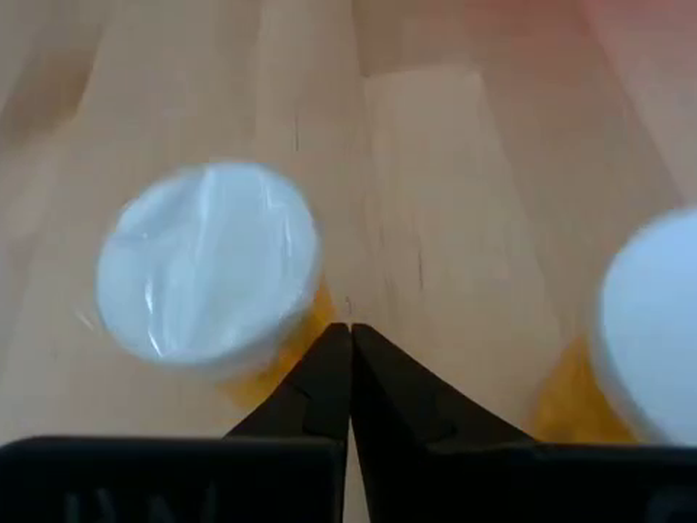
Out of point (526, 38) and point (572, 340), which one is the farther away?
point (526, 38)

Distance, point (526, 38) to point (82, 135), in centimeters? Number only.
21.0

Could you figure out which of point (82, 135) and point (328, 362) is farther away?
point (82, 135)

